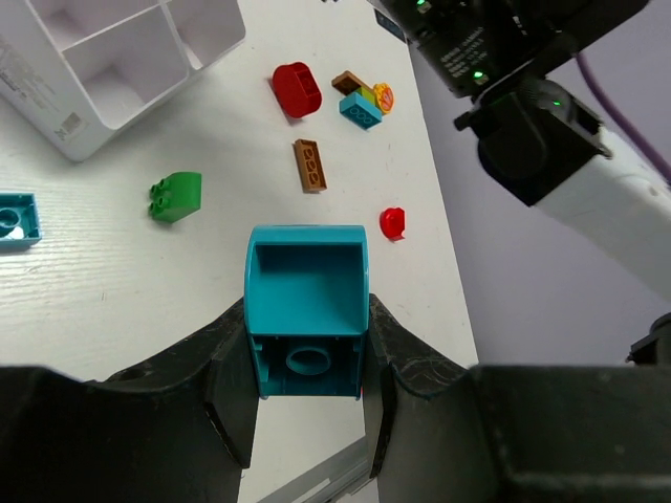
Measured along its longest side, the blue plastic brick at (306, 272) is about 5.5 centimetres.
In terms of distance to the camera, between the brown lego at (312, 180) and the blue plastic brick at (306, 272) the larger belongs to the brown lego.
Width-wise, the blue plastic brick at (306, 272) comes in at 3.5 centimetres.
